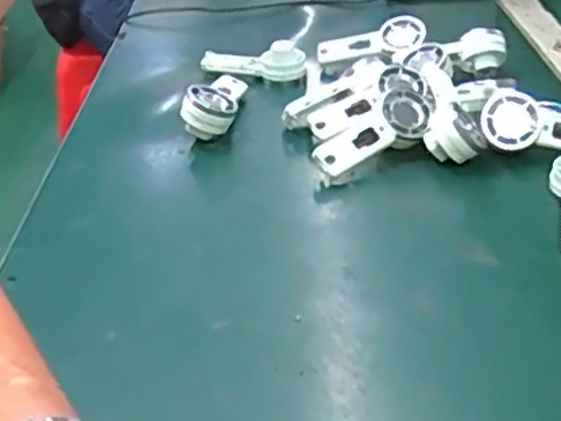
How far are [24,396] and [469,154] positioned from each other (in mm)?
341

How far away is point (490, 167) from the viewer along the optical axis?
1.750ft

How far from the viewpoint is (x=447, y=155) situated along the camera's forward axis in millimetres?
520

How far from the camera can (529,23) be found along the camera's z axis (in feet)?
2.48

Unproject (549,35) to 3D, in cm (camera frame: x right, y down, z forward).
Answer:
(25.7, -16.7, 73.7)

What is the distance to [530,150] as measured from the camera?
1.740 feet

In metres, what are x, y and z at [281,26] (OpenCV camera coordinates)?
(0.001, -0.201, 0.834)

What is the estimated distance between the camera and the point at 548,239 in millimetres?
453

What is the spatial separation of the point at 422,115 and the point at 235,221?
15.0cm

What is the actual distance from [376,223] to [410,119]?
0.318 ft

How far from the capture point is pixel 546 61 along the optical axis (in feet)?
2.26

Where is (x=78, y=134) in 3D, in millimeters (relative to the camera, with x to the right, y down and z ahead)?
(-153, -58, 585)

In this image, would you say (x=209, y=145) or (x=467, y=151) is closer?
(x=467, y=151)

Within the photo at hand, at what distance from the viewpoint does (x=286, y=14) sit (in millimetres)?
842

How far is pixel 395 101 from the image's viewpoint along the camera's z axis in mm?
543

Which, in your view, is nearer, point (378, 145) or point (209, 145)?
point (378, 145)

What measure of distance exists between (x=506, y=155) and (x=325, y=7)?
0.37 metres

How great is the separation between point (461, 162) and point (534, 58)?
224 mm

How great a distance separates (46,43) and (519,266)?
2.47 metres

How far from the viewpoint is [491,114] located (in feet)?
1.74
